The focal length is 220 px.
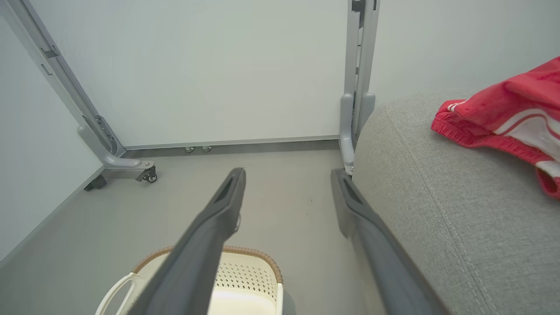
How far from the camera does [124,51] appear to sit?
681 millimetres

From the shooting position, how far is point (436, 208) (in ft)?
0.75

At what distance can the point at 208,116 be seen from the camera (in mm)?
801

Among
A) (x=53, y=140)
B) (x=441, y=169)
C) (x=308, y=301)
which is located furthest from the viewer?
(x=53, y=140)

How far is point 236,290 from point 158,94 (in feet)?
2.25

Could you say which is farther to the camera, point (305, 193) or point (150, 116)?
point (150, 116)

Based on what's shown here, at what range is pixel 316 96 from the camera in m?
0.71

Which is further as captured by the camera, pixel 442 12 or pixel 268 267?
pixel 442 12

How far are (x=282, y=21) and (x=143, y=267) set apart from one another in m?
0.68

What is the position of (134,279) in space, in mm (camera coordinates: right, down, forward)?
(-270, 230, 393)

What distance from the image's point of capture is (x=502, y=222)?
18.6cm

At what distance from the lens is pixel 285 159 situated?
84.3 cm

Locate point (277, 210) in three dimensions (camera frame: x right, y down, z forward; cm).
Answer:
(-0.4, 16.3, 65.6)

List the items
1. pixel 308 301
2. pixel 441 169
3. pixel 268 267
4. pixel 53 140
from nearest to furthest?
pixel 441 169, pixel 268 267, pixel 308 301, pixel 53 140

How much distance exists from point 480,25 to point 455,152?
0.54m

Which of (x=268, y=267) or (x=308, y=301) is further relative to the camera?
(x=308, y=301)

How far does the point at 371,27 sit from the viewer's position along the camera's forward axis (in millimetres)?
579

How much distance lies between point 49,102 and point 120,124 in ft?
0.77

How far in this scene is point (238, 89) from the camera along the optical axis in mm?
726

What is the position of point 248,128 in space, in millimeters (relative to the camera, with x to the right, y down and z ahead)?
(-115, -109, 816)

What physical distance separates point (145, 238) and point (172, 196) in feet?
0.54

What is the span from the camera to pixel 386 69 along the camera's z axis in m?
0.64

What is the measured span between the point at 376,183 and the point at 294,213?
0.33 meters
